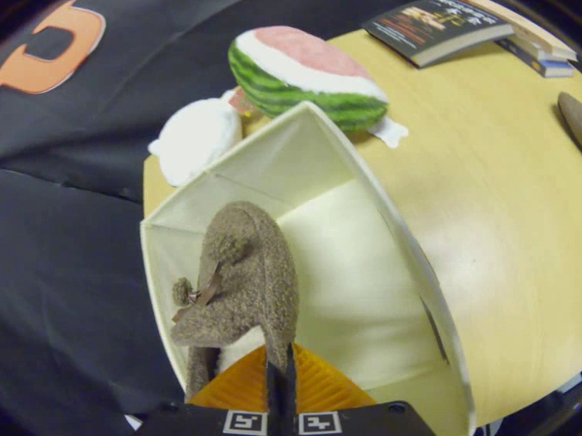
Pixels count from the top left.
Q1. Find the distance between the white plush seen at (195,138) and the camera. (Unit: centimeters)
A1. about 32.1 cm

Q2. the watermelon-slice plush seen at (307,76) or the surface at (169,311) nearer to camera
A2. the surface at (169,311)

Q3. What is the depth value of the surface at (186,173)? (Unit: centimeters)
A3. about 33.0 cm

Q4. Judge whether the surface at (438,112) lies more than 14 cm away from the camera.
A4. yes

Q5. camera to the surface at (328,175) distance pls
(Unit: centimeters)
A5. about 26.0 cm

